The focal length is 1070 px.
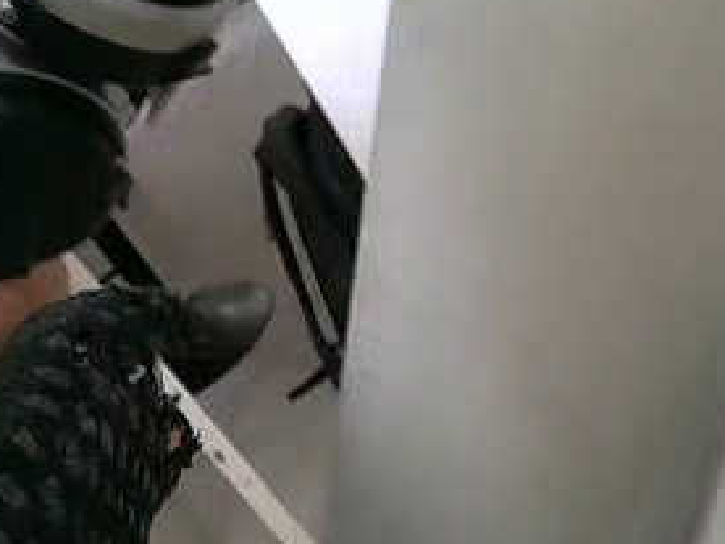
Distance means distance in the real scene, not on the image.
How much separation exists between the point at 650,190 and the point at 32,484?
0.160 ft

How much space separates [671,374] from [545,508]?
0.60 inches

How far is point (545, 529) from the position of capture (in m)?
0.087

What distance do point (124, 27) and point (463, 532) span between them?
6.87 inches

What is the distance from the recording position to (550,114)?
74 millimetres

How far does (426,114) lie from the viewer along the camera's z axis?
8.0 cm

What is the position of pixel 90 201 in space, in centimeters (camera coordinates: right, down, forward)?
(-6.7, -1.7, 26.1)

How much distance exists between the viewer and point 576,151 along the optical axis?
0.247 ft

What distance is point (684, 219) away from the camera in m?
0.080

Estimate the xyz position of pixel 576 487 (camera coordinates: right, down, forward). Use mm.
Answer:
(18, 18, 86)

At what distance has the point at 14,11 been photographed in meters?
0.231

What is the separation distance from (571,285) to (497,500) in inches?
0.77

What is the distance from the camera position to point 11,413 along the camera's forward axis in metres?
0.077

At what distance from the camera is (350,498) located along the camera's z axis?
9.7cm

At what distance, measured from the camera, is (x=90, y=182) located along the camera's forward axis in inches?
10.13

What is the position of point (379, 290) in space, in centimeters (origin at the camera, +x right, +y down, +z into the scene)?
(0.2, 0.2, 8.9)
